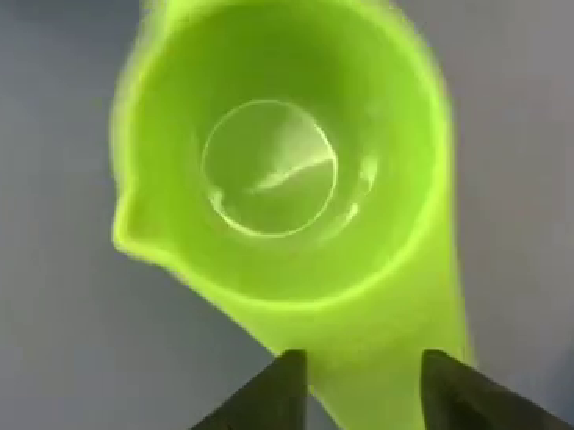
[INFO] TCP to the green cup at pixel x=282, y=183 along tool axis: 1.2 in
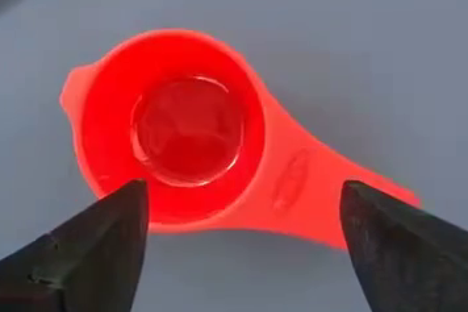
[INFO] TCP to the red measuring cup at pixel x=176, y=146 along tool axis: 3.1 in
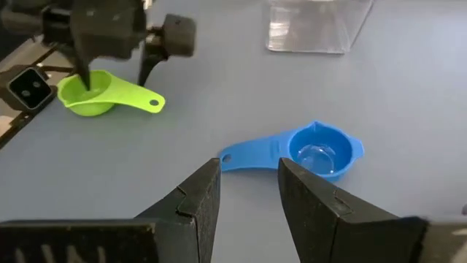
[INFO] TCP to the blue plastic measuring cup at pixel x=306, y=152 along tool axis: 5.1 in
